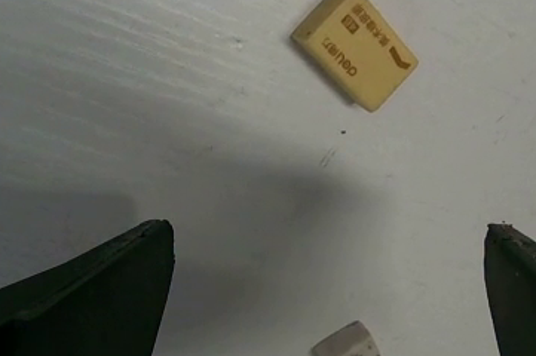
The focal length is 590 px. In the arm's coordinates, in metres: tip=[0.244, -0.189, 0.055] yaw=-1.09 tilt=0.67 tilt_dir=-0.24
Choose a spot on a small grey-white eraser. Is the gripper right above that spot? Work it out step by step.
Small grey-white eraser: at (346, 353)
Spot straight below the gripper: (267, 175)
Offset right in the image ~ 0.023 m
Offset up in the image ~ -0.073 m
Image right, in the arm's axes = (cos(yaw), sin(yaw)) = (cos(-1.09), sin(-1.09)) = (0.462, -0.887)
Image up, in the arm's axes = (-sin(yaw), cos(yaw)) = (0.887, 0.462)
Move = offset right * image right + offset up * image up = 0.023 * (0.462, -0.887) + (-0.073) * (0.887, 0.462) = (-0.054, -0.054) m
New position = tip + move = (0.244, -0.189) + (-0.054, -0.054) = (0.190, -0.243) m
Length of the move = sqrt((-0.054)**2 + (-0.054)**2) = 0.076 m
Lined up (within 0.02 m)? 0.076 >= 0.02, so no
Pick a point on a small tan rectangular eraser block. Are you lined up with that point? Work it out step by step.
Small tan rectangular eraser block: at (343, 34)
Spot straight below the gripper: (267, 175)
Offset right in the image ~ 0.021 m
Offset up in the image ~ 0.044 m
Image right, in the arm's axes = (cos(yaw), sin(yaw)) = (cos(-1.09), sin(-1.09)) = (0.462, -0.887)
Image up, in the arm's axes = (-sin(yaw), cos(yaw)) = (0.887, 0.462)
Move = offset right * image right + offset up * image up = 0.021 * (0.462, -0.887) + 0.044 * (0.887, 0.462) = (0.049, 0.002) m
New position = tip + move = (0.244, -0.189) + (0.049, 0.002) = (0.293, -0.187) m
Length of the move = sqrt(0.049**2 + 0.002**2) = 0.049 m
Lined up (within 0.02 m)? 0.049 >= 0.02, so no
